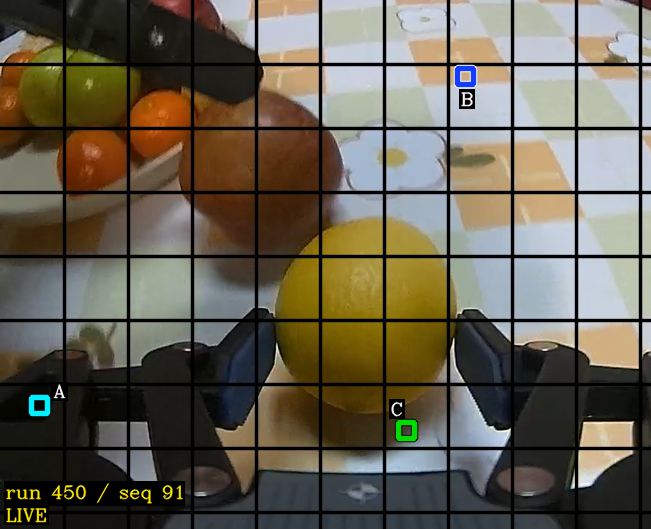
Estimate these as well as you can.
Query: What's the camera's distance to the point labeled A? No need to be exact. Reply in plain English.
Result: 8 centimetres or so.
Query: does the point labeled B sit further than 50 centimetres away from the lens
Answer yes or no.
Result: No.
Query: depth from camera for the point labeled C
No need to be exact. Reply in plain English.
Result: Roughly 17 centimetres.
